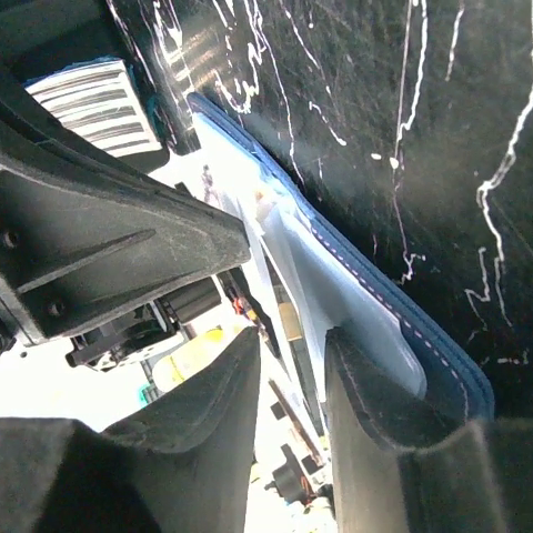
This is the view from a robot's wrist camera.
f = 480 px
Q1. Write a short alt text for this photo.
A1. A robot gripper reaches toward an open, stitched case lying on a dark, marble-patterned surface.

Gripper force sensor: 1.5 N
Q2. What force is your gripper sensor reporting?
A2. My gripper force sensor is reporting 1.5 N.

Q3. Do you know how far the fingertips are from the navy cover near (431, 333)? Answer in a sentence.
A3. Measured from the fingertips, the navy cover near (431, 333) is 2.4 inches away.

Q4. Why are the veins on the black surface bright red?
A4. The veins on the black surface are white, not bright red.

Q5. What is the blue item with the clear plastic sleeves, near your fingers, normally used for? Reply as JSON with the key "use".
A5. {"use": "holding and protecting cards, papers or other flat items"}

